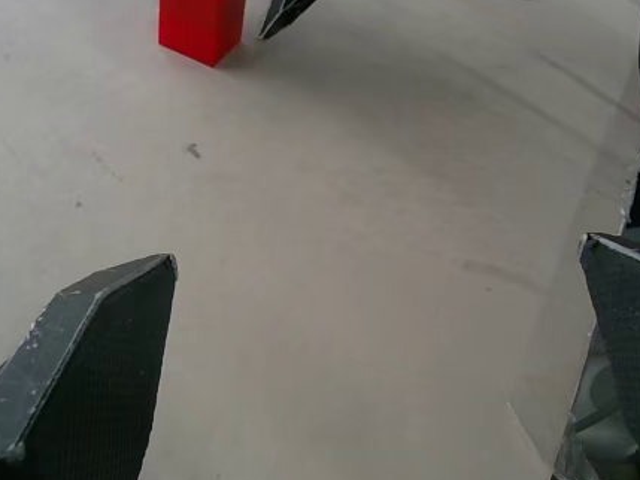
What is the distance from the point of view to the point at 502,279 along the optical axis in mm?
233

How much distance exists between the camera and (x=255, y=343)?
0.634ft

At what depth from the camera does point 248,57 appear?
0.295 metres

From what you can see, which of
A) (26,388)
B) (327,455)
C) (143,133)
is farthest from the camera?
(143,133)

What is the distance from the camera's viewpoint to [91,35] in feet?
0.930

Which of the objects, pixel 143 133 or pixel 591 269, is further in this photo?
pixel 143 133

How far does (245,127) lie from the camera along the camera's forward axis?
26.2 centimetres

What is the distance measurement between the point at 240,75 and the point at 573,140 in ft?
0.565

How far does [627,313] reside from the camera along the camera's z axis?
0.088 meters

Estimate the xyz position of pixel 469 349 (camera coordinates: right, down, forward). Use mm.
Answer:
(53, 39, 209)

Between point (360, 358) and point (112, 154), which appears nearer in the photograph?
point (360, 358)

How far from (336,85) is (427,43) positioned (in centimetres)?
7.7

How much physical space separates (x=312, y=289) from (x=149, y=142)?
0.095 meters

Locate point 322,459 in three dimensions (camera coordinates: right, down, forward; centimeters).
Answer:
(0.1, 6.5, 17.3)

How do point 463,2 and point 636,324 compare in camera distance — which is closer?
point 636,324

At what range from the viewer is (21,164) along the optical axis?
224 millimetres

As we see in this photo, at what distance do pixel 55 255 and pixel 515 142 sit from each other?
8.50 inches

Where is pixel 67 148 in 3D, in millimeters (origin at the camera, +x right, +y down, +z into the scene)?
(-100, -37, 234)

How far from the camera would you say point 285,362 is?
19.1cm

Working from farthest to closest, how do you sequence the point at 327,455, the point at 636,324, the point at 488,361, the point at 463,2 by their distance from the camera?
1. the point at 463,2
2. the point at 488,361
3. the point at 327,455
4. the point at 636,324

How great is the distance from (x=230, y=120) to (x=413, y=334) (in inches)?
4.96

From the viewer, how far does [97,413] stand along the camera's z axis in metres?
0.070

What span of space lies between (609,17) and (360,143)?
0.256 meters
